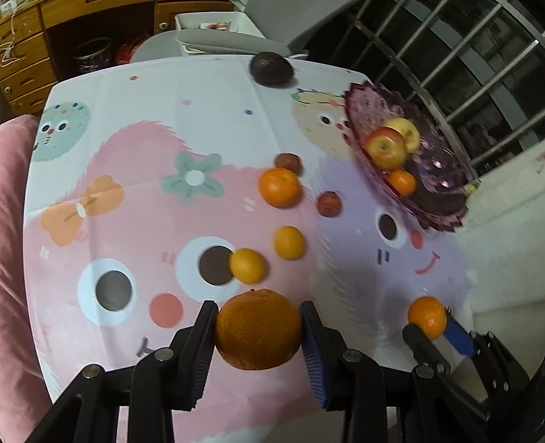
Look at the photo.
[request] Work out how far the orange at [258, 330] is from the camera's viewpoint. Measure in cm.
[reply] Around 8.9 centimetres.
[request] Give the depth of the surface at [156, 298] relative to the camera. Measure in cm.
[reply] Around 21.6 centimetres.
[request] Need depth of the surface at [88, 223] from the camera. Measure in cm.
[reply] Around 21.7 centimetres.
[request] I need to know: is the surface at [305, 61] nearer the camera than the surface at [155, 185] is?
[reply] No.
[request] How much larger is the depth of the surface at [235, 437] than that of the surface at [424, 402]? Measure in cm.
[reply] Around 13.6 centimetres.
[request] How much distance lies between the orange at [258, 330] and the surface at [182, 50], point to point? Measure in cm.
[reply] Around 75.8 centimetres.
